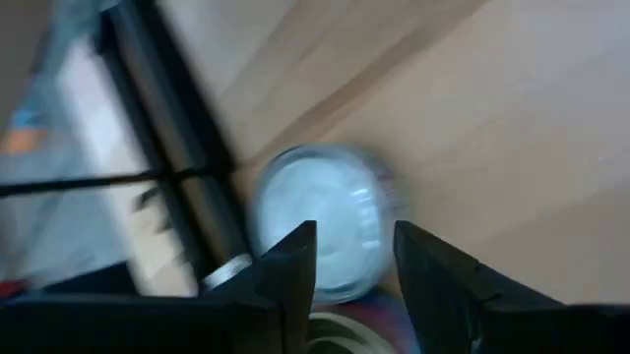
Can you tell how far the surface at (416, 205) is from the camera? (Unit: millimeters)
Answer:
168 mm.
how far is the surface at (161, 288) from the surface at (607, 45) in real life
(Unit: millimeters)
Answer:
374 mm.
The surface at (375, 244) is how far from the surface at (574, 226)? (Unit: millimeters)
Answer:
89 mm.
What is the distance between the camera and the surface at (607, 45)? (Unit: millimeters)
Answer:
121 mm.
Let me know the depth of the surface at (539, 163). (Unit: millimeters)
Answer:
137 mm.
